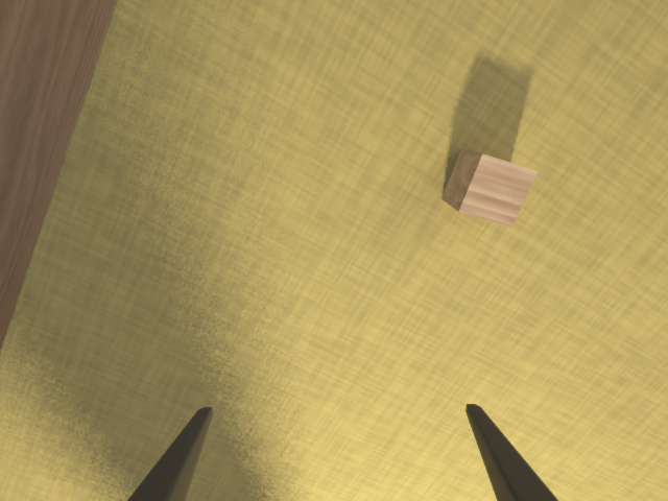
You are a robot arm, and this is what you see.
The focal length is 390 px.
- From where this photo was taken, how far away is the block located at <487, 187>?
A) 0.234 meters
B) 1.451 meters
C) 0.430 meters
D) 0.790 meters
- A)
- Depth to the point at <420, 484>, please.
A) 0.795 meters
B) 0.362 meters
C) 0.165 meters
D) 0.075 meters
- B)
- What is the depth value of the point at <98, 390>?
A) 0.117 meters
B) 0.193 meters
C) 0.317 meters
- C)
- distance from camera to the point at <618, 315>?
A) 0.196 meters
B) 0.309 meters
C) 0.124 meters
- B)
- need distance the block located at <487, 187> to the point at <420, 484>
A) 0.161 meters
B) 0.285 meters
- B)
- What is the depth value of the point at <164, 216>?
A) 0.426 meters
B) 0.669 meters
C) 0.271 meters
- C)
